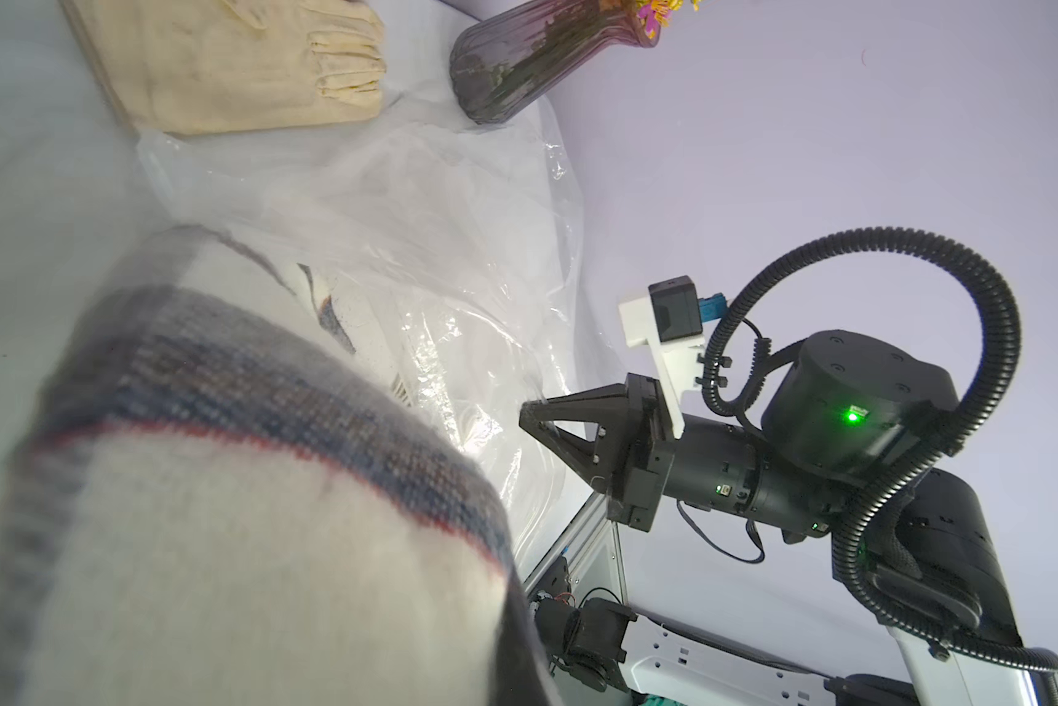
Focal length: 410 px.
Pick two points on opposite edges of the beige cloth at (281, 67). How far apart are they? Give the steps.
Actual size ≈ 22.5 cm
Edge pixels: (94, 67), (384, 67)
Size in the image = 384 − 94 = 290 px
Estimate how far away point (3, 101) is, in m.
0.224
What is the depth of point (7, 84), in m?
0.225
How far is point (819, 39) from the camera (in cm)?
47.9
